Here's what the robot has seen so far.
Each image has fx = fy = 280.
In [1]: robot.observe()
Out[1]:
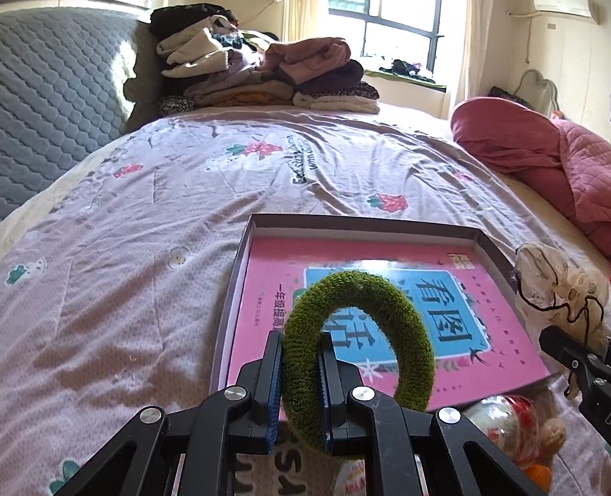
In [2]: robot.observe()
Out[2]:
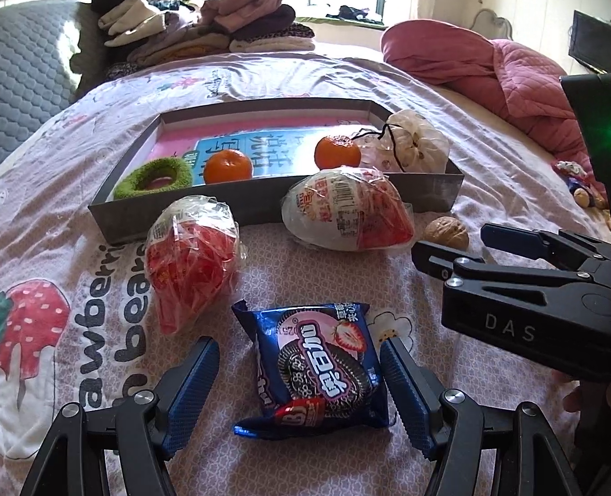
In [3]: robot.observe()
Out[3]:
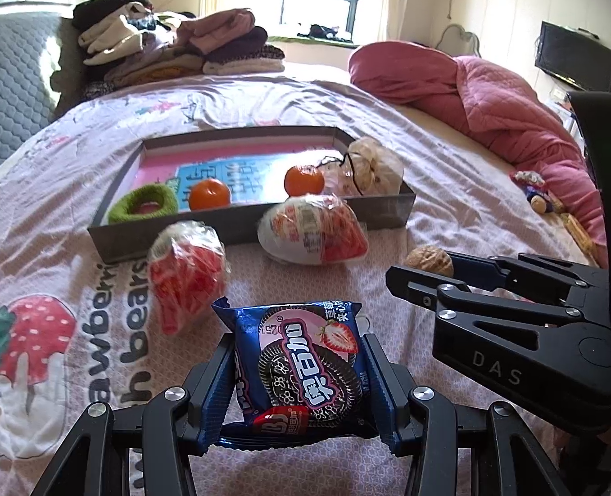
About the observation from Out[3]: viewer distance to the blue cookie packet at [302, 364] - 9.6 centimeters
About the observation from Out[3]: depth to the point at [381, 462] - 10.8 centimeters
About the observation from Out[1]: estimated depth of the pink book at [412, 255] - 31.0 centimeters
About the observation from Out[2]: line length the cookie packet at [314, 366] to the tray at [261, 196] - 11.8 centimeters
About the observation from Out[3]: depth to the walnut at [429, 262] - 15.3 centimeters
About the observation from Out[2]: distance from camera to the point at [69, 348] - 11.0 centimeters
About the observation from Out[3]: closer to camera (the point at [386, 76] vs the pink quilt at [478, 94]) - The pink quilt at [478, 94]
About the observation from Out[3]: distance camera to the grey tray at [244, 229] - 22.0 centimeters
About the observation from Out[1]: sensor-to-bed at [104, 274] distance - 24.1 centimeters
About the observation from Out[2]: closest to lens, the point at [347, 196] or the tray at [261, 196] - The point at [347, 196]
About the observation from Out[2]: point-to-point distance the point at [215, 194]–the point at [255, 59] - 75.3 centimeters
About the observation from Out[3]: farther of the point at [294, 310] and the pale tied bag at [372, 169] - The pale tied bag at [372, 169]
